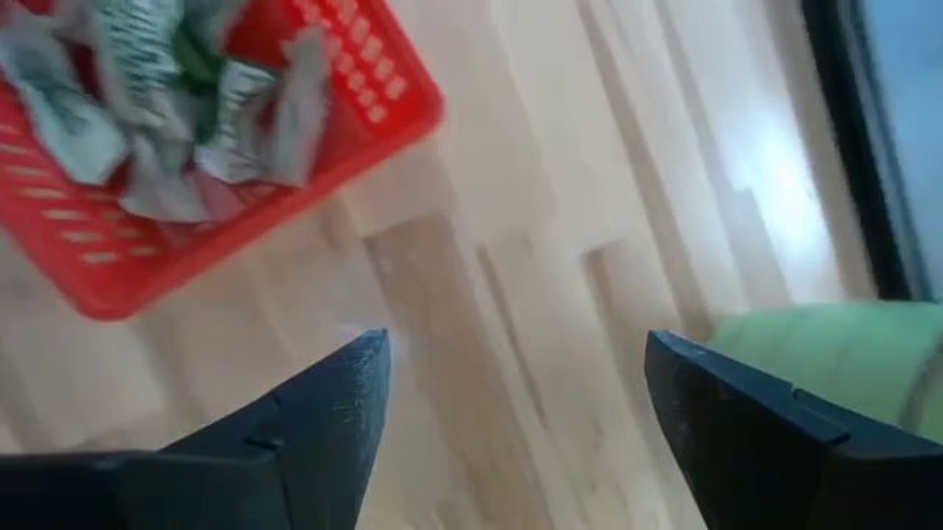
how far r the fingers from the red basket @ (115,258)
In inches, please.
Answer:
approx 4.9 inches
